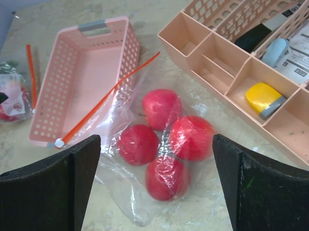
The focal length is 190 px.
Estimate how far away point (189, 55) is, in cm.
32.1
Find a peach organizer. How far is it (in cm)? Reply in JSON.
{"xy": [217, 72], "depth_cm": 34.4}
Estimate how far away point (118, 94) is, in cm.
36.0
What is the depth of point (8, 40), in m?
0.711
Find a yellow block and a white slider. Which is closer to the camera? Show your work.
Yellow block: pixel (263, 96), depth: about 30.0 cm
White slider: pixel (59, 143), depth: about 35.2 cm
Depths: 30.0 < 35.2
Closer to the camera: yellow block
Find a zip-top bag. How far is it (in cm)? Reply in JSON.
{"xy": [113, 173], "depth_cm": 32.3}
